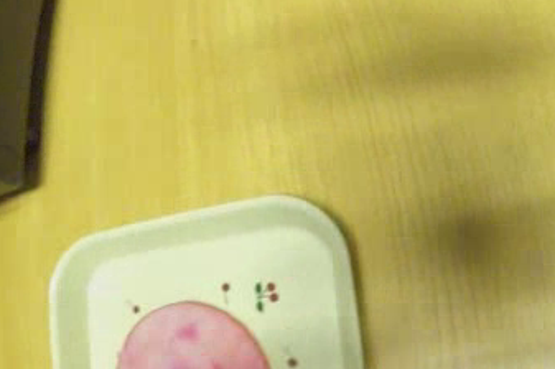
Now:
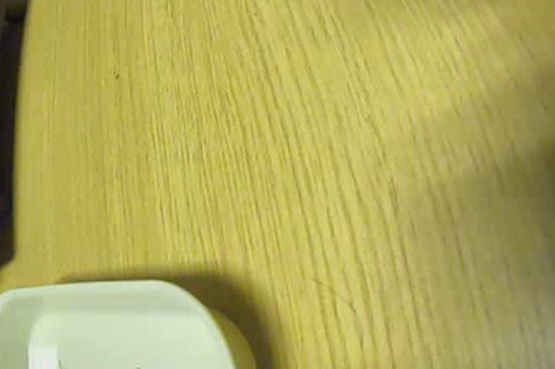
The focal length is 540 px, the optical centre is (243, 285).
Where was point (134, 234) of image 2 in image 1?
[209, 173]
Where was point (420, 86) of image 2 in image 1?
[469, 97]
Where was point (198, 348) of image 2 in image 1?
[279, 255]
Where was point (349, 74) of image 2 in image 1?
[419, 80]
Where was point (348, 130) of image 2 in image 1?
[415, 116]
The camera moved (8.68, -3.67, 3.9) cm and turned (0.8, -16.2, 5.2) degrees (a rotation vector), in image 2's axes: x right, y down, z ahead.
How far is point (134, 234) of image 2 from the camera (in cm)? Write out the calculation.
Same point in image 1: (209, 173)
Lens distortion: too large to triangulate
Depth ≈ 19.9 cm
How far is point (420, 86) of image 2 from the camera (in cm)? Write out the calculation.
Same point in image 1: (469, 97)
Lens distortion: too large to triangulate
Depth ≈ 11.8 cm
